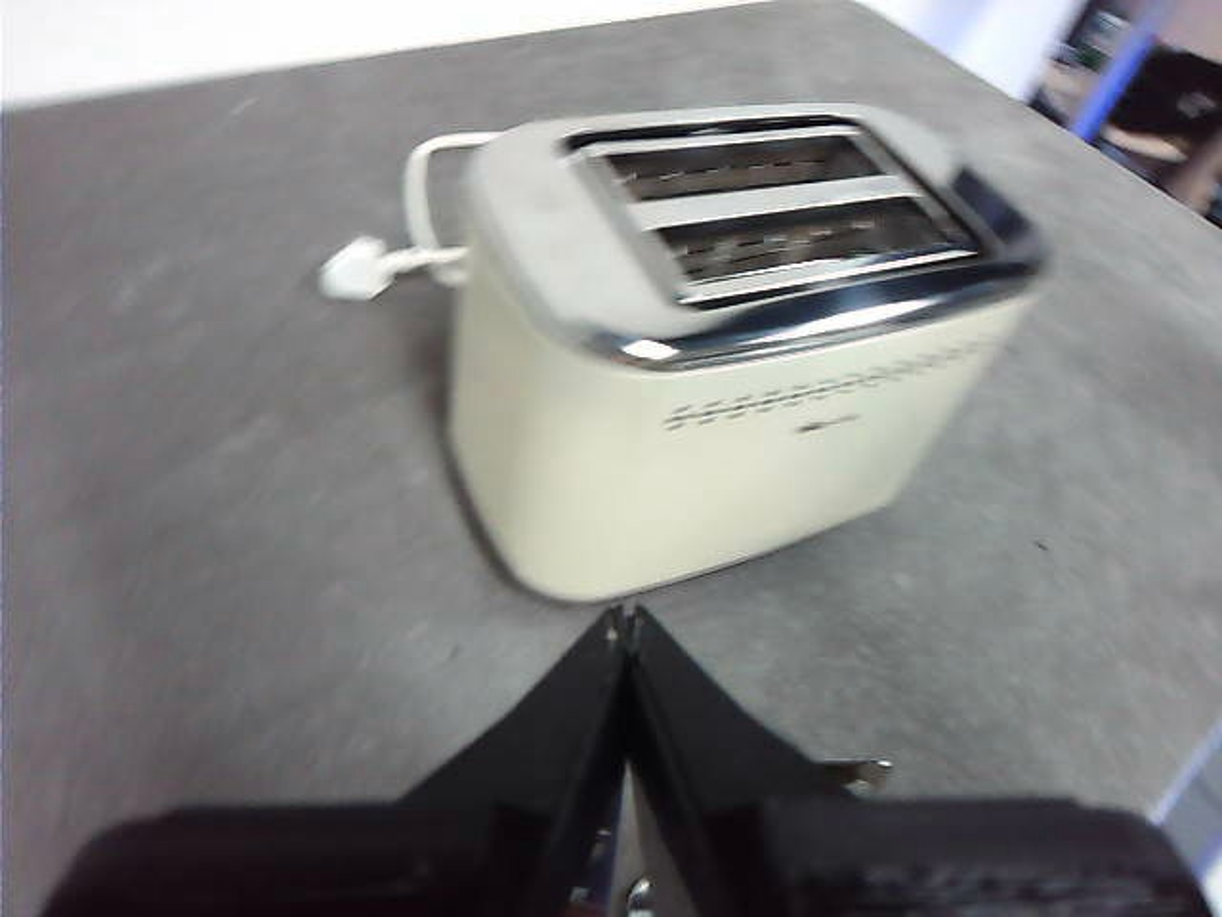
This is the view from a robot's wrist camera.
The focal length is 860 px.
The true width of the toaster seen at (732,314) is 25.9 cm.
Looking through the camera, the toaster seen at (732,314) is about 31.0 cm away.
